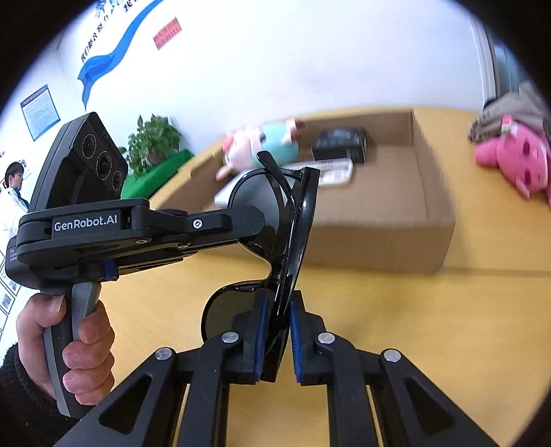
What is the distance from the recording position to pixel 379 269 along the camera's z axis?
0.684 ft

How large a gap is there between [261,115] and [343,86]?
423 mm

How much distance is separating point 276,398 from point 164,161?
1432 millimetres

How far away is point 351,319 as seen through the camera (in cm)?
18.6

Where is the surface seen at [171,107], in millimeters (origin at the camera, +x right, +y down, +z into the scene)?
(-645, -735, 1093)

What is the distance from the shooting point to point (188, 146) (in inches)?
50.59

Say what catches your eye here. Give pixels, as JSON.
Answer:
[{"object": "person", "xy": [12, 198]}]

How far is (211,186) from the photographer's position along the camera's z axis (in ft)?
1.568

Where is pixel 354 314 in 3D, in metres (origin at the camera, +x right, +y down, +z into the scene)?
(0.078, 0.089, 0.189)

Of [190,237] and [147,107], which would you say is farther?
[147,107]

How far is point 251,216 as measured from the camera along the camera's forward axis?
0.127m

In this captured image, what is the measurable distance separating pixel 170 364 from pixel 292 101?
3.350ft

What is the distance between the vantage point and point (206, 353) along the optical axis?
0.064 m

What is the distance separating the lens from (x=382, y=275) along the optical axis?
0.685ft

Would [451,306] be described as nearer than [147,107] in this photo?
Yes

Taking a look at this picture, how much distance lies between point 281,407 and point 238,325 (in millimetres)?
131

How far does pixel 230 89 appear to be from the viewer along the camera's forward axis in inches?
36.14

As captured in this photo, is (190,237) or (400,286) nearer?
(190,237)
